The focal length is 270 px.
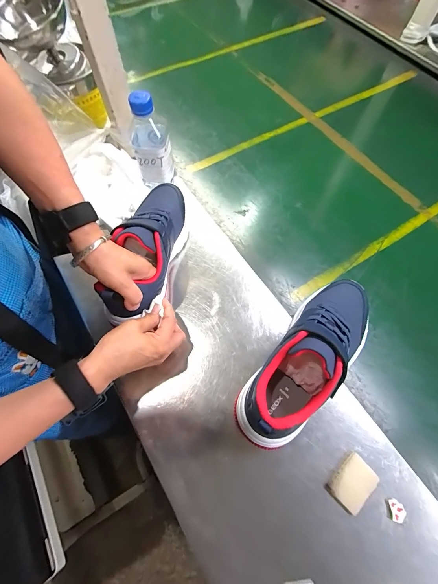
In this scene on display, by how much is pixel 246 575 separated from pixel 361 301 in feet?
1.143

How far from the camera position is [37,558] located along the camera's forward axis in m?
0.426

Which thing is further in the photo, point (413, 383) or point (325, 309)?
point (413, 383)

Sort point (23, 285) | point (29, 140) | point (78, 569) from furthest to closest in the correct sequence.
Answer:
1. point (78, 569)
2. point (23, 285)
3. point (29, 140)

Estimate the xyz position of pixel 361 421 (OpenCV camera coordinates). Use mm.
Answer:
(189, 171, 362)

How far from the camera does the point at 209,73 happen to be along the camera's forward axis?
0.726 m

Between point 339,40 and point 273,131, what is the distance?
0.508 m

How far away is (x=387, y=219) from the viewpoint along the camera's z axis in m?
0.524

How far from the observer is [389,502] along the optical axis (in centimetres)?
32.3

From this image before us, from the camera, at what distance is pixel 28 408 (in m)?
0.256

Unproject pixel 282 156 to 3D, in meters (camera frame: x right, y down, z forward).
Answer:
(0.139, -0.300, 0.604)

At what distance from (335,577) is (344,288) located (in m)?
0.328

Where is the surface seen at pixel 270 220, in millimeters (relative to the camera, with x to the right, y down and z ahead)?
(101, -141, 535)

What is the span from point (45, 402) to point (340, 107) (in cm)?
84.9

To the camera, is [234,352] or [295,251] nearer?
[234,352]

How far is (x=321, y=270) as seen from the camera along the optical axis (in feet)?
1.586

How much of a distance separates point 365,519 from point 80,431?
0.523 meters

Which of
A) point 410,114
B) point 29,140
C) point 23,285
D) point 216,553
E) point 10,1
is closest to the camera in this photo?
point 29,140

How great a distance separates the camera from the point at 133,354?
1.005ft

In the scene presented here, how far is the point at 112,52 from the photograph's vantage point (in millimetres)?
388

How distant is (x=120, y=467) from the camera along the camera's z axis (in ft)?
2.903

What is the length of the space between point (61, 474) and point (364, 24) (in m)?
1.533

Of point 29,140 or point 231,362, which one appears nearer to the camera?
point 29,140
